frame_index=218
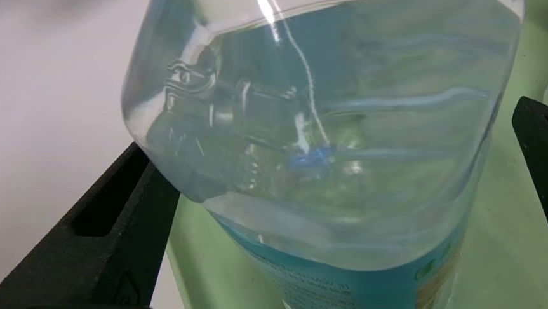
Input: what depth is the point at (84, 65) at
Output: Approx. 31.3 cm.
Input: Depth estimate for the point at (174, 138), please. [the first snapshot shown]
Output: Approx. 10.4 cm.
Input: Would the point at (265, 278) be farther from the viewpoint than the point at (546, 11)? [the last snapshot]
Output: No.
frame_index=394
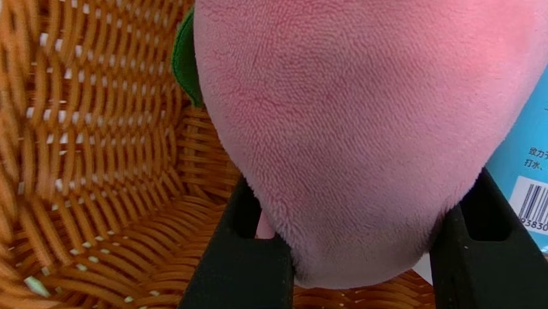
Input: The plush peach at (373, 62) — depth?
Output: Approx. 6.5 cm.
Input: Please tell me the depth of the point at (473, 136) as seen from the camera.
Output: Approx. 7.0 cm.
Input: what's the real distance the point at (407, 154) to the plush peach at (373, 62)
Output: Approx. 1.8 cm.
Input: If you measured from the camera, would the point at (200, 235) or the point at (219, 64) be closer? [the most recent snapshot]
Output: The point at (219, 64).
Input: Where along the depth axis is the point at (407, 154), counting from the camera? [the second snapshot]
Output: Approx. 7.0 cm.
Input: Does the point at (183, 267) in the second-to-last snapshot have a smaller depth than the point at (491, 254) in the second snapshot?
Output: No.
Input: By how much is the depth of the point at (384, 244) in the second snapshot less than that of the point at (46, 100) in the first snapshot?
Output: 21.7 cm.
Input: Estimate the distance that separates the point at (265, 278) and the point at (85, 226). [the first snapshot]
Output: Approx. 10.9 cm.
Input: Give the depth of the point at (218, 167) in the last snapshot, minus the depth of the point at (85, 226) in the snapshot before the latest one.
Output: 12.6 cm.
